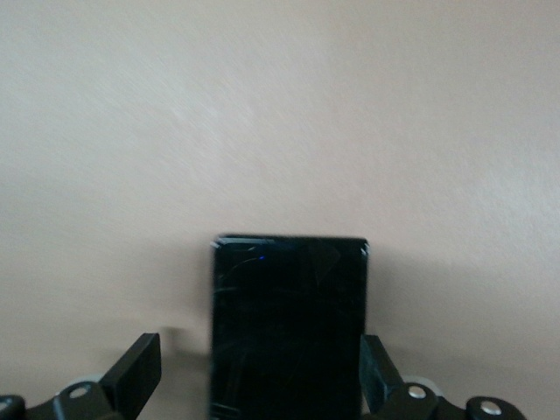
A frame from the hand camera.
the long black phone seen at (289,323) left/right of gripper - Right
